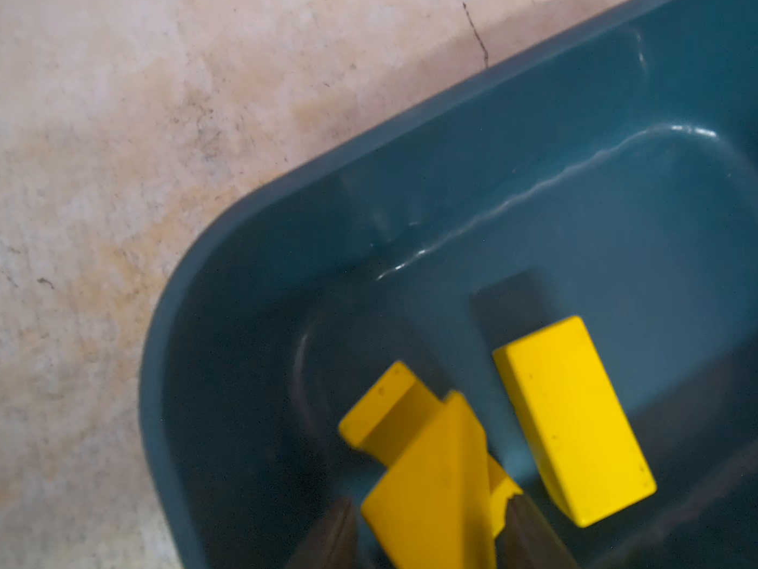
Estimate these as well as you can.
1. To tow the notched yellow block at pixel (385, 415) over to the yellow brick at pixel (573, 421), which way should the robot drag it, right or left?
Right
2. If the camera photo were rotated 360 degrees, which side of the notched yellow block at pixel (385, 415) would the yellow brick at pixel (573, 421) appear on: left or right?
Right
